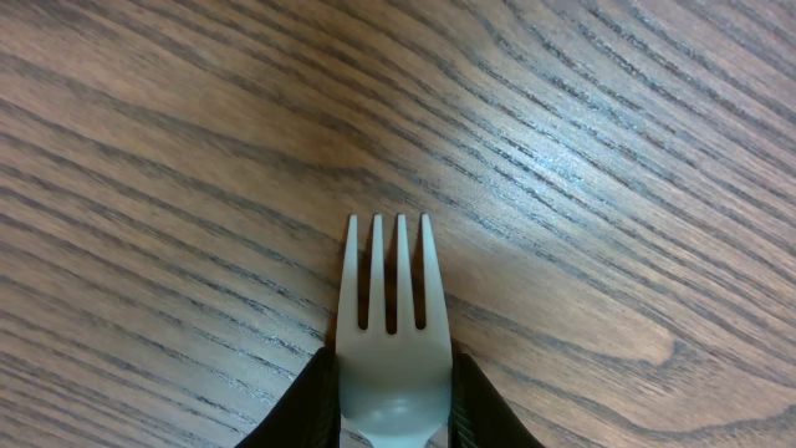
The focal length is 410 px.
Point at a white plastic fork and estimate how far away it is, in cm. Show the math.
Pixel: (396, 366)
Edge pixels: (336, 331), (448, 331)
Span in the image = 448 − 336 = 112 px
Physical span ≈ 2.5 cm
Distance = focal length × physical span ÷ span in the image = 410 × 2.5 ÷ 112 = 9.2 cm
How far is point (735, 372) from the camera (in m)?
0.10
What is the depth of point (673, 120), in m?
0.08
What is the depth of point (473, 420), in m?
0.07
